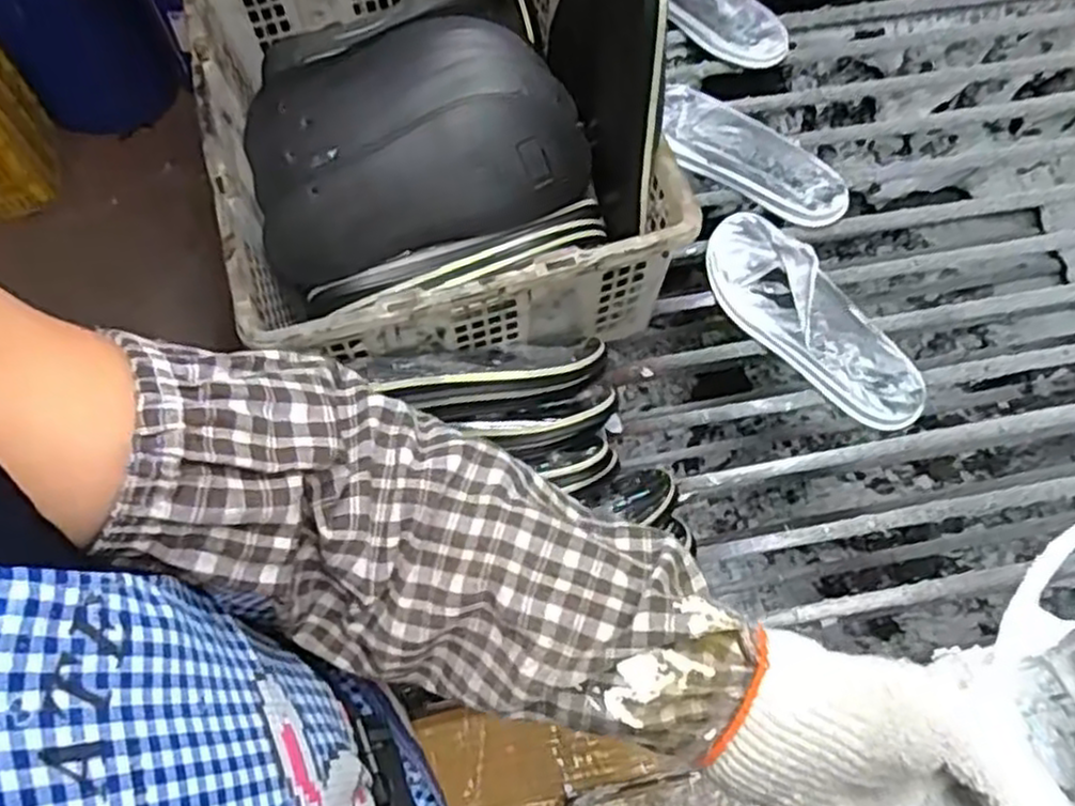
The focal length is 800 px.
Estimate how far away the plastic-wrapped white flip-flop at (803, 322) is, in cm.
78.9
